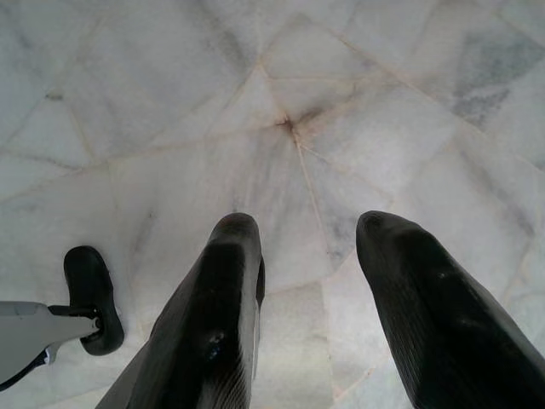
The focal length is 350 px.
[INFO] measured depth of pixel (x=18, y=174): 62.8 cm
[INFO] pixel (x=27, y=74) z-depth: 64.4 cm
[INFO] pixel (x=429, y=13) distance from viewpoint: 70.8 cm
[INFO] camera range to pixel (x=341, y=31): 69.1 cm
[INFO] depth of pixel (x=492, y=129): 69.1 cm
[INFO] pixel (x=387, y=139) z-depth: 67.3 cm
